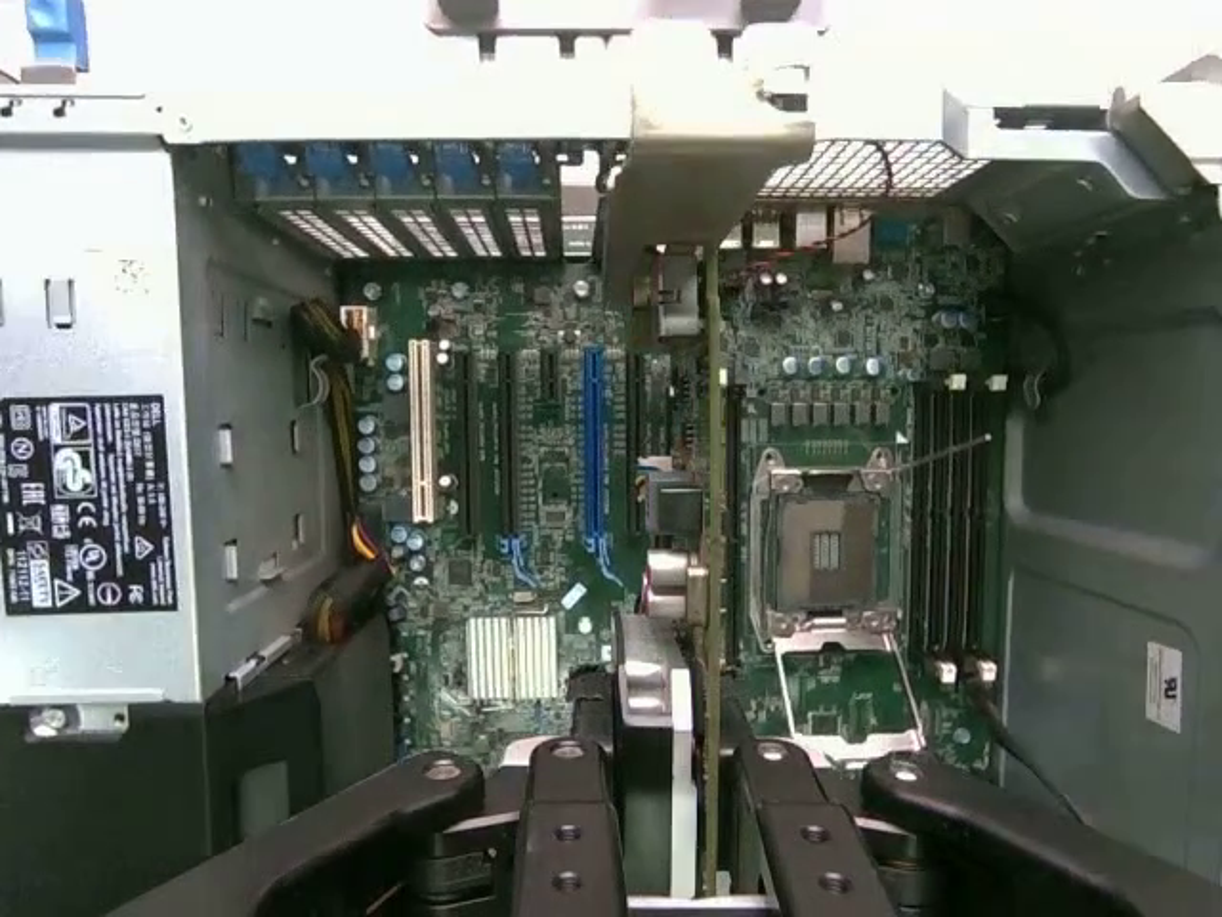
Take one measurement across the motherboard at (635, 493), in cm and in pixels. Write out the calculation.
True span ≈ 31.9 cm
Opposite edges: (361, 493), (999, 493)
Span in the image = 999 − 361 = 638 px
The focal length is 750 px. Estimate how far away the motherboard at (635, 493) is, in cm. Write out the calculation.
Distance from the camera = focal length × true span ÷ span in the image = 750 × 31.9 ÷ 638 = 37.5 cm
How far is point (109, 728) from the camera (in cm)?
22.4
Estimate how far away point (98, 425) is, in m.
0.217
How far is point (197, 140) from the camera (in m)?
0.211
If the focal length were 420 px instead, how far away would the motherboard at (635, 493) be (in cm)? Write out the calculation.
Distance from the camera = focal length × true span ÷ span in the image = 420 × 31.9 ÷ 638 = 21.0 cm
